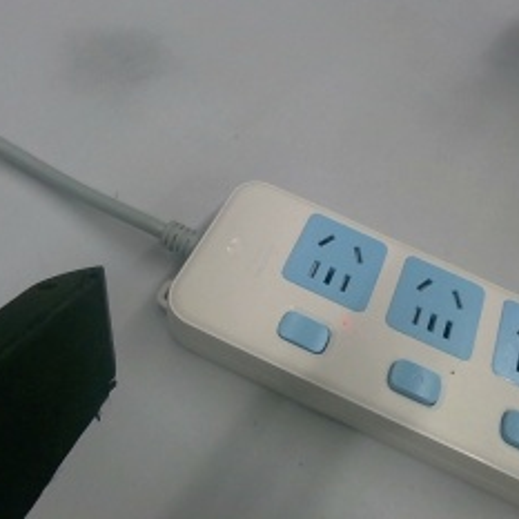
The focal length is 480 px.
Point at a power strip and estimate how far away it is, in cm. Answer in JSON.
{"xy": [384, 328], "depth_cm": 17.4}
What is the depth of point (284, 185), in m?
0.240
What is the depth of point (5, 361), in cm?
6.2
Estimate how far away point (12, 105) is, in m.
0.240
